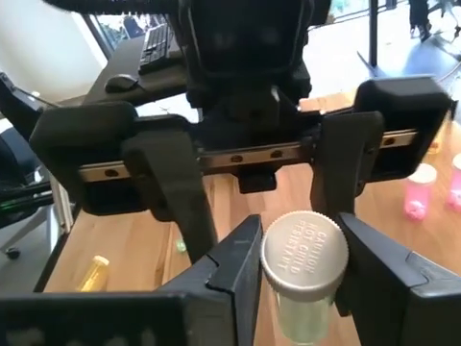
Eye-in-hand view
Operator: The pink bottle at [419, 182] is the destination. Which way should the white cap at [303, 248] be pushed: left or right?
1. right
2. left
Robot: 1
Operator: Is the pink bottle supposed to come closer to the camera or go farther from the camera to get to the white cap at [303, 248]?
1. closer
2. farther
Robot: 1
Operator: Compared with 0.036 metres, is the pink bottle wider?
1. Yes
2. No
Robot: 2
